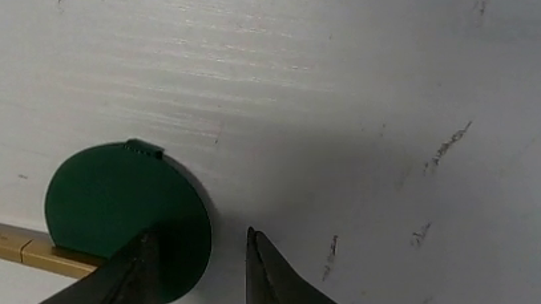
### If the robot grabbed at the view's centre and missed the dark green flat disc, which way should the next attempt move, right or left?
left

### If I pad the canvas so the dark green flat disc ends up centred, which side needs no padding, right or left?
right

